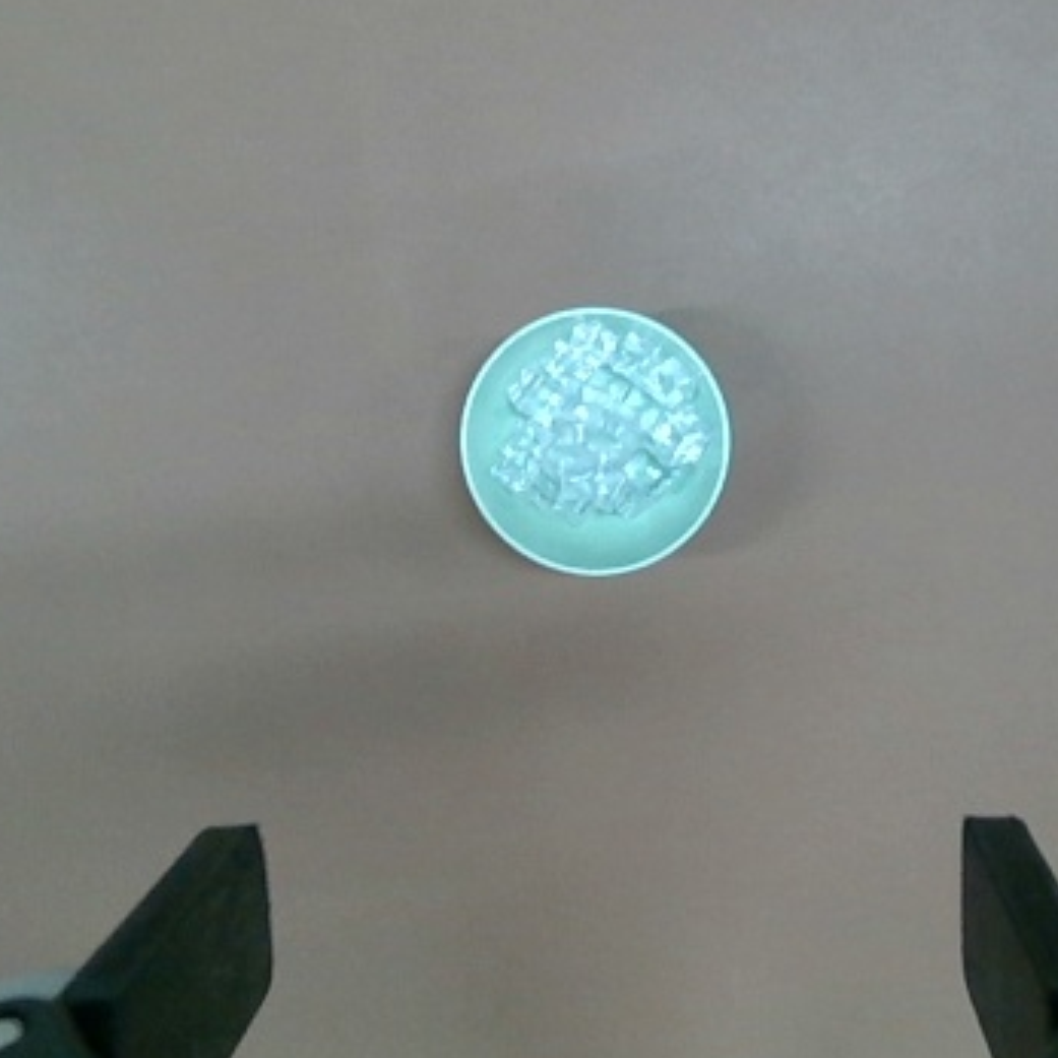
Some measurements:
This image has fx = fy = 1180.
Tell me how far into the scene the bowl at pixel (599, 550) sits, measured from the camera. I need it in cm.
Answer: roughly 60.6 cm
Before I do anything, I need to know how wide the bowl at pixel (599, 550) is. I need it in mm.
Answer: roughly 137 mm
